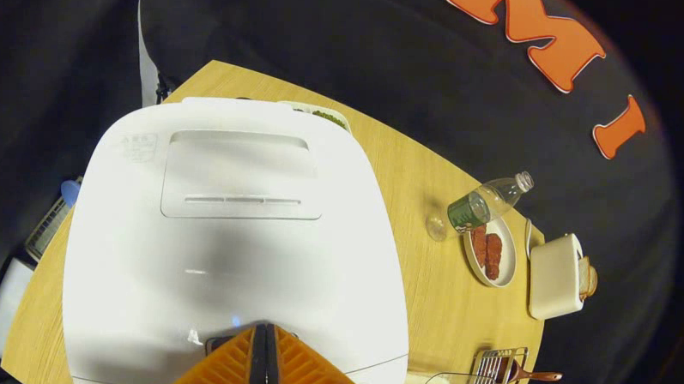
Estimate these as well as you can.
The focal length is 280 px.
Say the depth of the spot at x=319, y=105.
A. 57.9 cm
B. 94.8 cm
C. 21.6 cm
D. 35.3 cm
A. 57.9 cm
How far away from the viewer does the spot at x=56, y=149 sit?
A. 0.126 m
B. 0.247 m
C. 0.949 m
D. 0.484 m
D. 0.484 m
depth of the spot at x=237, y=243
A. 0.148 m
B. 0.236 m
A. 0.148 m
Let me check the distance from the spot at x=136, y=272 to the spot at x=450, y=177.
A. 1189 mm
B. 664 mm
B. 664 mm
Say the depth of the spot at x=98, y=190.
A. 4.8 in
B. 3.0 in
A. 4.8 in
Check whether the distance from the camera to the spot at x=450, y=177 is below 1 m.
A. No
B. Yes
B. Yes
